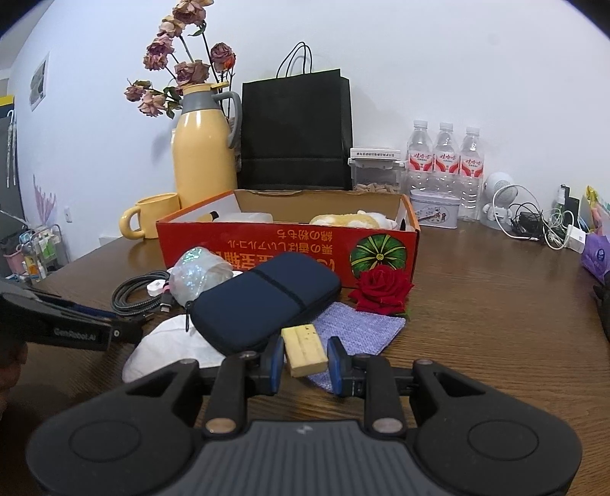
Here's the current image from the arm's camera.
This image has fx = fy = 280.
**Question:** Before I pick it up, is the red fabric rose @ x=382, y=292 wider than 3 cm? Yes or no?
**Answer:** Yes.

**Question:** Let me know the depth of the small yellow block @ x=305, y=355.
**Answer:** 13.7 cm.

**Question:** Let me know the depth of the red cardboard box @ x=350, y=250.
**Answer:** Roughly 28.5 cm from the viewpoint.

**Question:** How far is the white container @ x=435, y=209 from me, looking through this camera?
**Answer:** The camera is 51.2 cm from the white container @ x=435, y=209.

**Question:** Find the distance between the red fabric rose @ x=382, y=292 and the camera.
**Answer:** The depth is 25.0 cm.

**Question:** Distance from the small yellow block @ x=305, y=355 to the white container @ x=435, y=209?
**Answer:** They're about 48.7 cm apart.

